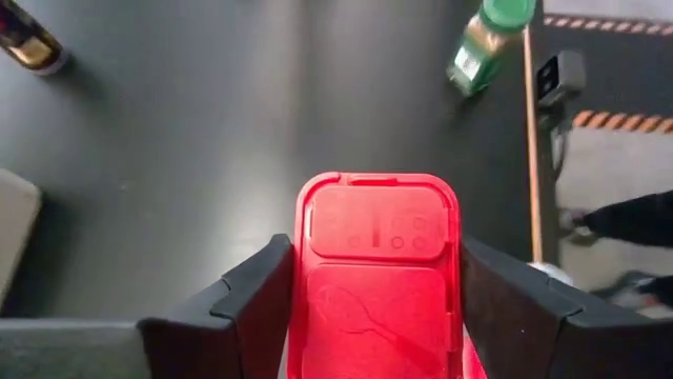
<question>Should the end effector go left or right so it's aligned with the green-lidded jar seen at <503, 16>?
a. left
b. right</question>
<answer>b. right</answer>
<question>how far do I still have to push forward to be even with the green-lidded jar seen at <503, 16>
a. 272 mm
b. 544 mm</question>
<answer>a. 272 mm</answer>
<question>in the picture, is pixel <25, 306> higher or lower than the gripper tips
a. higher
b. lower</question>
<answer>b. lower</answer>
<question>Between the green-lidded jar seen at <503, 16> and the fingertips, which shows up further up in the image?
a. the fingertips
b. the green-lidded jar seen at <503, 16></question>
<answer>b. the green-lidded jar seen at <503, 16></answer>
